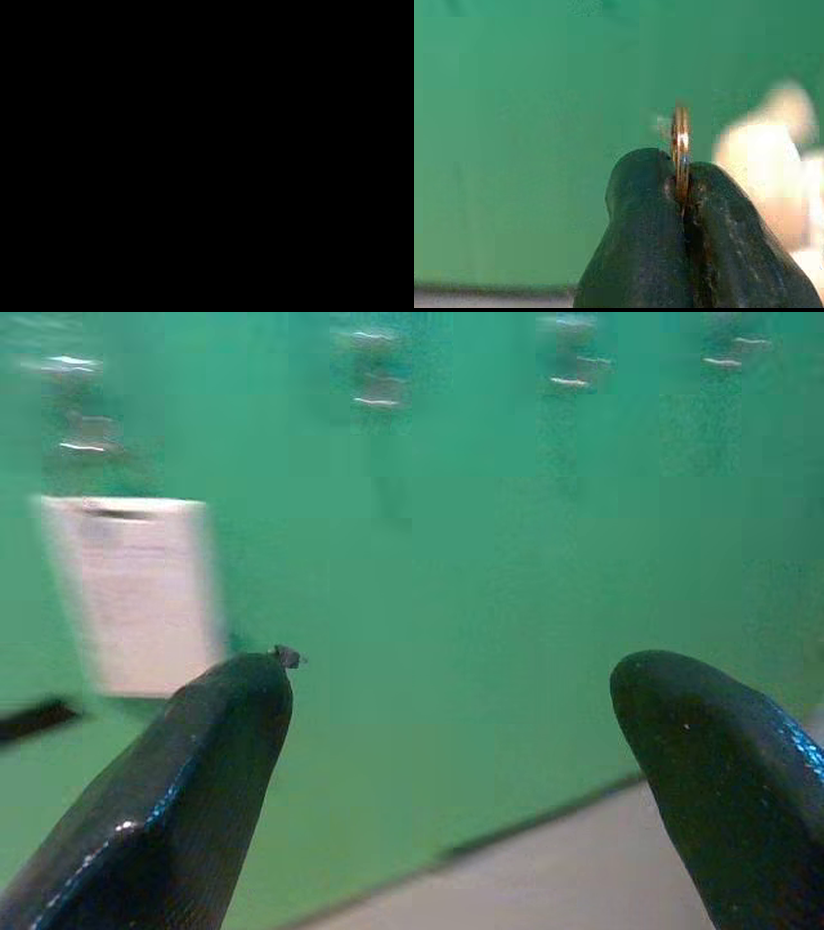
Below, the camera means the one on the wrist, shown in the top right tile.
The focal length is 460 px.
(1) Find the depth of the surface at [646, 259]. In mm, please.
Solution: 61 mm.
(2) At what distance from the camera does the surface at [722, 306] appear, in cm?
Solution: 5.9 cm.
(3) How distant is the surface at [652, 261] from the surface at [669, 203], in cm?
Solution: 1.4 cm.
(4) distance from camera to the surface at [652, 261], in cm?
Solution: 6.1 cm.
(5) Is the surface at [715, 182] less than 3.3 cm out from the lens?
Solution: Nope.
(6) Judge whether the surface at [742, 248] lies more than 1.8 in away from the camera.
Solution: Yep.
